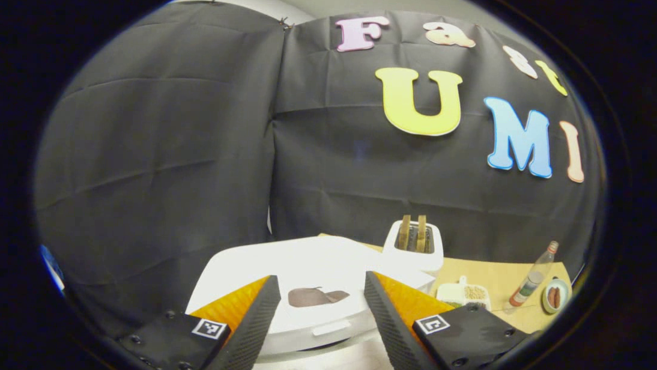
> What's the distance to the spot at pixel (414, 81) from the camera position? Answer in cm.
Its depth is about 61.2 centimetres.
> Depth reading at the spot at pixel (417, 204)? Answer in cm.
It's about 69.2 centimetres away.
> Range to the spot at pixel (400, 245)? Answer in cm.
Close to 41.9 centimetres.
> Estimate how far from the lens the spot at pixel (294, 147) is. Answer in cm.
Approximately 86.6 centimetres.
